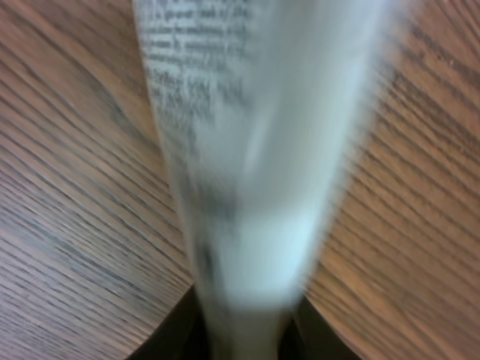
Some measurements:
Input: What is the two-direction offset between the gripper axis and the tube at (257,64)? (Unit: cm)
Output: 0.5cm right and 5.8cm up
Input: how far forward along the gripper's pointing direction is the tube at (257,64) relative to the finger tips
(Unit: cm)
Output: ~7.7cm
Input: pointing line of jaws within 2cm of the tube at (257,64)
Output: no
